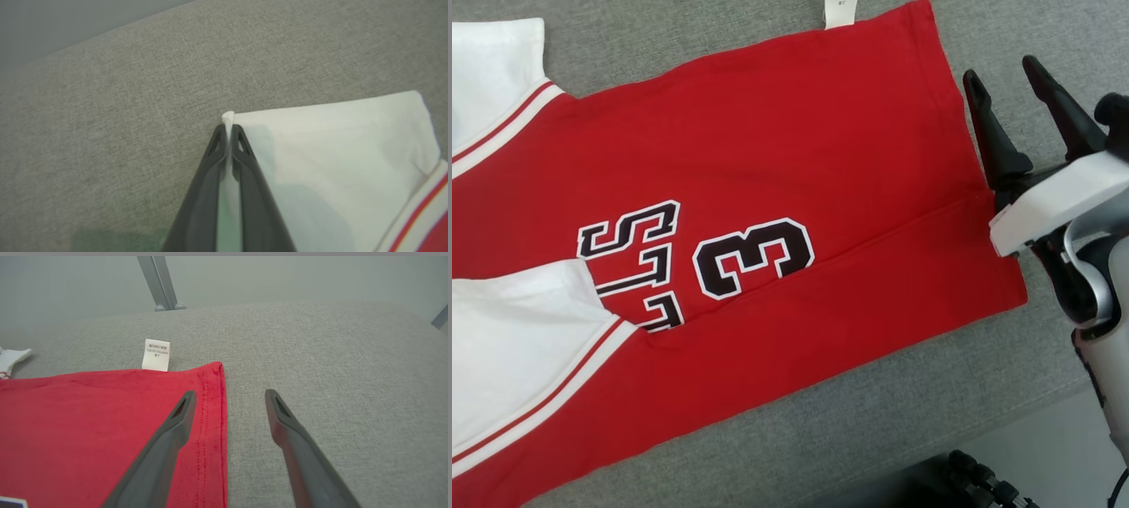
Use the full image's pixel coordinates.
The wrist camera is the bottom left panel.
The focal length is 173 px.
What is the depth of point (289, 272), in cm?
49.4
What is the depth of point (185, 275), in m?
0.506
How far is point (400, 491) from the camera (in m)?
0.113
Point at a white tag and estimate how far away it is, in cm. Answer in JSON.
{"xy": [156, 355], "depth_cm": 18.3}
